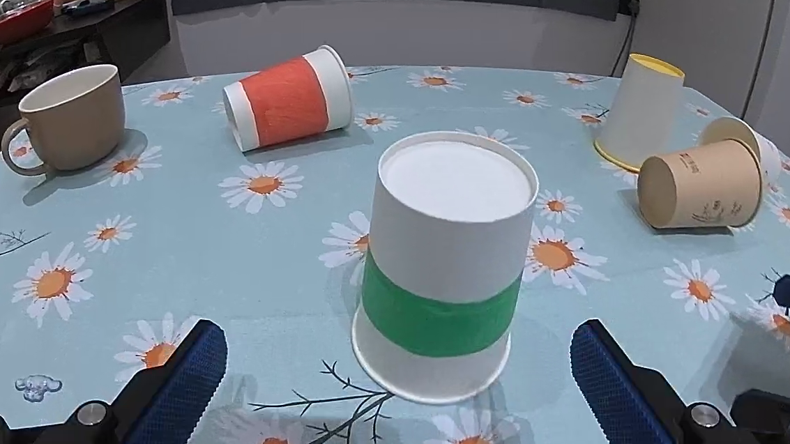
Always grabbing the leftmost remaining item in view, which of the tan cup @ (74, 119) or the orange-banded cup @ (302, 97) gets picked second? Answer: The orange-banded cup
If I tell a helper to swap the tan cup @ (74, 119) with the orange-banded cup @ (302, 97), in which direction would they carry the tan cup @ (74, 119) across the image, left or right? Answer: Right
